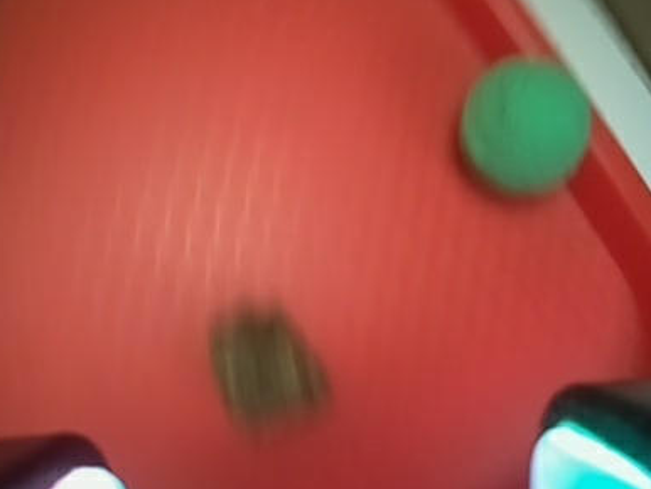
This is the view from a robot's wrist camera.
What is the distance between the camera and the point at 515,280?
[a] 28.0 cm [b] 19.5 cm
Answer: b
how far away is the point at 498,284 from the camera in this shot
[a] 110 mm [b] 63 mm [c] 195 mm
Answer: c
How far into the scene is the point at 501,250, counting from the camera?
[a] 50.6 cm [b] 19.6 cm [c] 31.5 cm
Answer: b
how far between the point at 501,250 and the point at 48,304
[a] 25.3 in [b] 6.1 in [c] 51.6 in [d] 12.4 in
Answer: b
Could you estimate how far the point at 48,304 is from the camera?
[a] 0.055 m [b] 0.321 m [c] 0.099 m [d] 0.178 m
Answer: d
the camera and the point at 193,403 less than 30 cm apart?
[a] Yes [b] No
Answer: a
